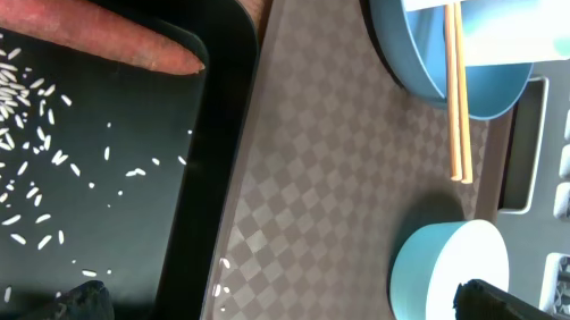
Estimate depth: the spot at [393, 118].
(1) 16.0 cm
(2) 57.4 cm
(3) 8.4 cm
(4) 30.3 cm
(4) 30.3 cm

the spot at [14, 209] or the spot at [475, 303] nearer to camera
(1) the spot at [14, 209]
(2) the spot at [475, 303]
(2) the spot at [475, 303]

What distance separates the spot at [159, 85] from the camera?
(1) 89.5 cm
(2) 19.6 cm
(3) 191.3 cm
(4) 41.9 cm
(2) 19.6 cm

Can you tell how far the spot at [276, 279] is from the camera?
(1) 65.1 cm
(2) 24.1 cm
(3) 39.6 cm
(2) 24.1 cm

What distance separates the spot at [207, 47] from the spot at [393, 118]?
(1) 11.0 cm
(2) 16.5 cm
(2) 16.5 cm

